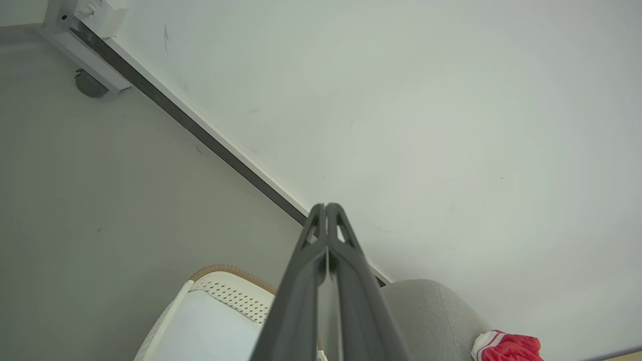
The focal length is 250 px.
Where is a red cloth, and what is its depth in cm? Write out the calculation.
Pixel: (498, 346)
Edge pixels: (473, 345), (539, 345)
Apparent span = 539 - 473 = 66 px
Physical span: about 13.2 cm
Distance = focal length * physical span / apparent span = 250 * 13.2 / 66 = 50.0 cm
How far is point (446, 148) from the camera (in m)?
0.66
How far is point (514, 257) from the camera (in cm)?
85.2
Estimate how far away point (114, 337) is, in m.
0.36
